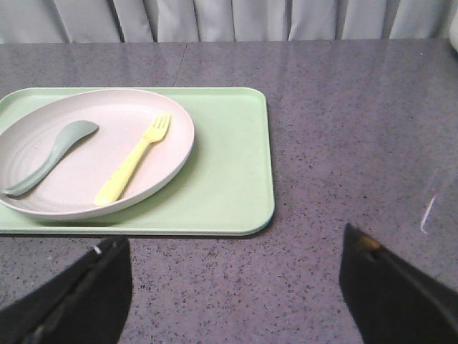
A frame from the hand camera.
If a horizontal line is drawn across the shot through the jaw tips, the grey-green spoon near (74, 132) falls above it.
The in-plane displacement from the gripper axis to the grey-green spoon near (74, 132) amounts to 187 millimeters left and 42 millimeters down.
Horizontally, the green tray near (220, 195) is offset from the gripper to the left.
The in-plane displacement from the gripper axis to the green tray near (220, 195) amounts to 12 millimeters left and 87 millimeters down.
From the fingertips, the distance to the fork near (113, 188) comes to 284 millimeters.
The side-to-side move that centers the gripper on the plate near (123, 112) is 145 millimeters left.
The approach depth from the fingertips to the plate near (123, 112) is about 372 millimeters.
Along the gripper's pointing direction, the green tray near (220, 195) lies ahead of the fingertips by 230 millimeters.
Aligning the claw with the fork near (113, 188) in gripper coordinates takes 124 millimeters left and 84 millimeters down.
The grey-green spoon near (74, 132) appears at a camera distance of 423 millimeters.
